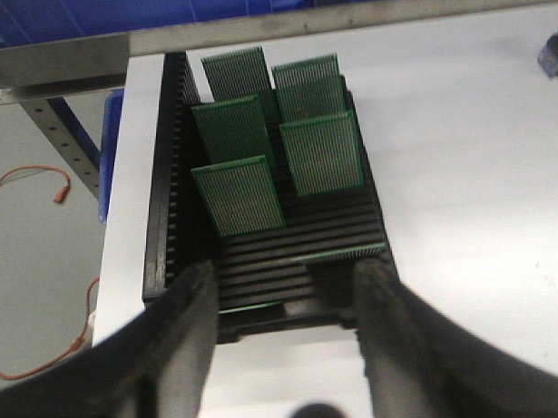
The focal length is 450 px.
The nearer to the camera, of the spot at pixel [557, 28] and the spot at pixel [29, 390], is the spot at pixel [29, 390].
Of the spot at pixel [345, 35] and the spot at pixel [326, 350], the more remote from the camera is the spot at pixel [345, 35].
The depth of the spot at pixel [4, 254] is 123.5 cm.
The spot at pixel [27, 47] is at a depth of 50.0 cm.
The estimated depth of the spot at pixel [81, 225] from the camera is 125.4 cm.
